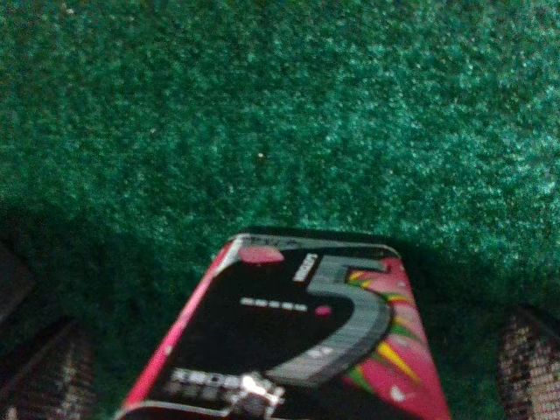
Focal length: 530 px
depth to the spot at (225, 48) (cm) = 12
the spot at (452, 49) depth (from camera) (cm) = 12
nearer the camera, the spot at (407, 341) or the spot at (236, 151) = spot at (407, 341)
Distance (the spot at (225, 48), the spot at (473, 108)) (cm) = 6
true distance the spot at (515, 109) to the spot at (407, 341) (cm) = 7
the spot at (515, 109) range from camera (cm) = 12
the spot at (98, 351) range from camera (cm) = 15
